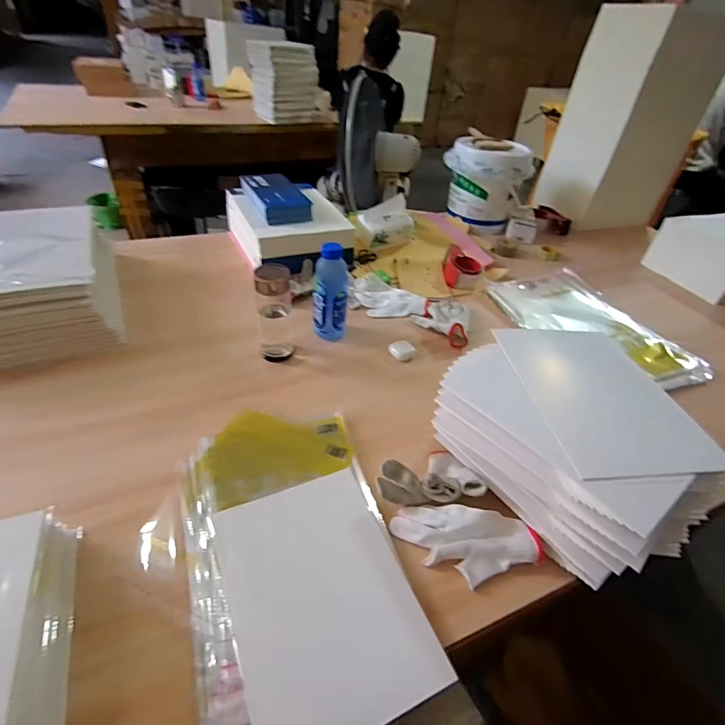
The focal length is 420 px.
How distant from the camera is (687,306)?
1120mm

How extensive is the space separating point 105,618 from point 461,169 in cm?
134.9

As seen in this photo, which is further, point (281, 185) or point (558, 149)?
point (558, 149)

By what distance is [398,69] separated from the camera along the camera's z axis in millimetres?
2095

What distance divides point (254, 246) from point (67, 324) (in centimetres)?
42.9

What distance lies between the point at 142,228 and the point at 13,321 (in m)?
1.755

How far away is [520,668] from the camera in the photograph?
3.148 feet

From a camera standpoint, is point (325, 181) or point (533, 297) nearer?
point (533, 297)

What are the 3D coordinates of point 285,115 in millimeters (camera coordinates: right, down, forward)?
(-425, -1368, 2297)

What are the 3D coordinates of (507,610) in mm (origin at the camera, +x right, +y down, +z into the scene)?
(173, 297, 498)

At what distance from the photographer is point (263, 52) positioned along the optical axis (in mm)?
2126

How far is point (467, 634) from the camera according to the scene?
0.486 meters

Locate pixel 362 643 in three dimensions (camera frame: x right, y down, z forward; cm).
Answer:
(0.0, 32.1, 47.4)

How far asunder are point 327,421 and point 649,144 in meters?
1.536

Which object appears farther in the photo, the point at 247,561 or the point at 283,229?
the point at 283,229

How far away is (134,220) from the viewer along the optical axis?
2244 millimetres

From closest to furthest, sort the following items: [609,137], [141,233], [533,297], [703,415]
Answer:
[703,415], [533,297], [609,137], [141,233]

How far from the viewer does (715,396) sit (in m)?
0.870

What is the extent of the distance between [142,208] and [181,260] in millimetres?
1388

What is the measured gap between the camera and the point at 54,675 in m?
0.415

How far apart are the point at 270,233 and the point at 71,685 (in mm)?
867

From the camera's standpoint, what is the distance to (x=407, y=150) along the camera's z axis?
1.392 metres

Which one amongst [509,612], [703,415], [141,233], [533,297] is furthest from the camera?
[141,233]
